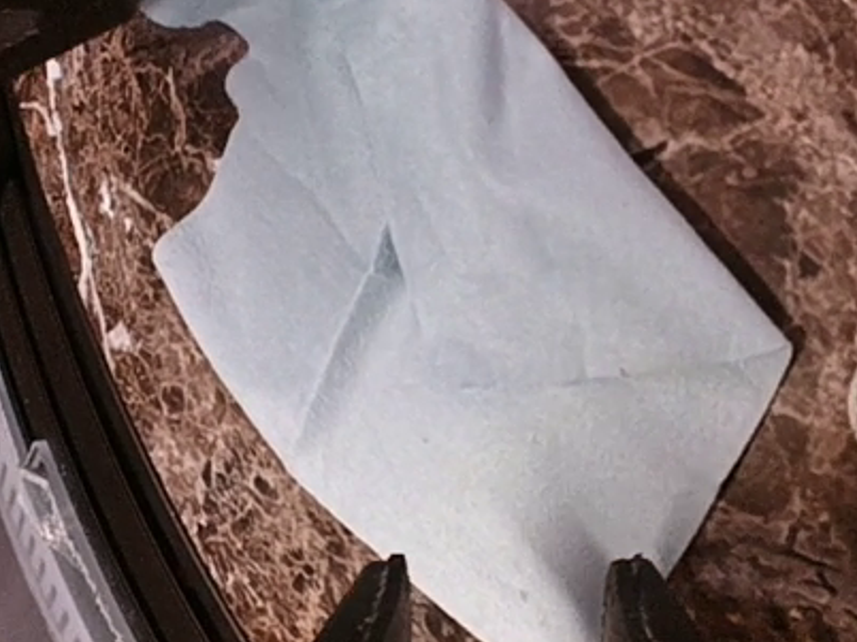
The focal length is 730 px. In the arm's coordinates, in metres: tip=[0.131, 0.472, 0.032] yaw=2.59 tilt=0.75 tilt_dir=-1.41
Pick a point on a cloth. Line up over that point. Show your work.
Cloth: pixel (478, 338)
Spot straight below the gripper: (569, 552)
Error right in the image ≈ -0.016 m
Error up in the image ≈ 0.036 m
Image right, in the arm's axes = (cos(yaw), sin(yaw)) = (cos(2.59), sin(2.59)) = (-0.852, 0.524)
Image up, in the arm's axes = (-sin(yaw), cos(yaw)) = (-0.524, -0.852)
Move = error right · image right + error up · image up = -0.016 · (-0.852, 0.524) + 0.036 · (-0.524, -0.852) = (-0.005, -0.039) m
Target = tip + move = (0.131, 0.472) + (-0.005, -0.039) = (0.126, 0.433) m
Distance to move = √((-0.005)² + (-0.039)²) = 0.039 m
Lined up before moving (within 0.02 m)? 0.039 ≥ 0.02, so no
